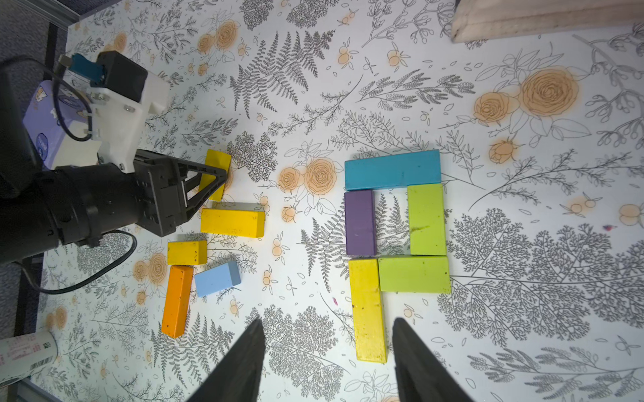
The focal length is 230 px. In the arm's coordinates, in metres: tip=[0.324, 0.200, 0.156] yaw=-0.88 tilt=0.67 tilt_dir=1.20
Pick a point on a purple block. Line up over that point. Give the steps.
Purple block: pixel (360, 223)
Going straight down, the gripper lands at: (375, 274)
Error right in the image ≈ -0.014 m
Error up in the image ≈ 0.046 m
Image right, in the arm's axes = (cos(yaw), sin(yaw)) = (cos(-0.88), sin(-0.88)) = (0.637, -0.771)
Image up, in the arm's axes = (-sin(yaw), cos(yaw)) = (0.771, 0.637)
Move = error right * image right + error up * image up = -0.014 * (0.637, -0.771) + 0.046 * (0.771, 0.637) = (0.027, 0.040) m
Target = tip + move = (0.324, 0.200) + (0.027, 0.040) = (0.351, 0.240) m
Distance to move = sqrt(0.027^2 + 0.040^2) = 0.048 m
Lined up before moving (within 0.02 m)? 0.048 >= 0.02, so no
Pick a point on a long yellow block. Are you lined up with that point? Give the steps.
Long yellow block: pixel (367, 310)
Going straight down, the gripper lands at: (375, 274)
Error right in the image ≈ -0.008 m
Error up in the image ≈ -0.033 m
Image right, in the arm's axes = (cos(yaw), sin(yaw)) = (cos(-0.88), sin(-0.88)) = (0.637, -0.771)
Image up, in the arm's axes = (-sin(yaw), cos(yaw)) = (0.771, 0.637)
Move = error right * image right + error up * image up = -0.008 * (0.637, -0.771) + (-0.033) * (0.771, 0.637) = (-0.031, -0.015) m
Target = tip + move = (0.324, 0.200) + (-0.031, -0.015) = (0.293, 0.185) m
Distance to move = sqrt((-0.031)^2 + (-0.015)^2) = 0.034 m
Lined up (within 0.02 m)? 0.034 >= 0.02, so no
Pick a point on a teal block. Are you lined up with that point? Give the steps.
Teal block: pixel (391, 170)
Going straight down, the gripper lands at: (375, 274)
Error right in the image ≈ 0.017 m
Error up in the image ≈ 0.093 m
Image right, in the arm's axes = (cos(yaw), sin(yaw)) = (cos(-0.88), sin(-0.88)) = (0.637, -0.771)
Image up, in the arm's axes = (-sin(yaw), cos(yaw)) = (0.771, 0.637)
Move = error right * image right + error up * image up = 0.017 * (0.637, -0.771) + 0.093 * (0.771, 0.637) = (0.083, 0.046) m
Target = tip + move = (0.324, 0.200) + (0.083, 0.046) = (0.407, 0.246) m
Distance to move = sqrt(0.083^2 + 0.046^2) = 0.095 m
Lined up (within 0.02 m)? 0.095 >= 0.02, so no
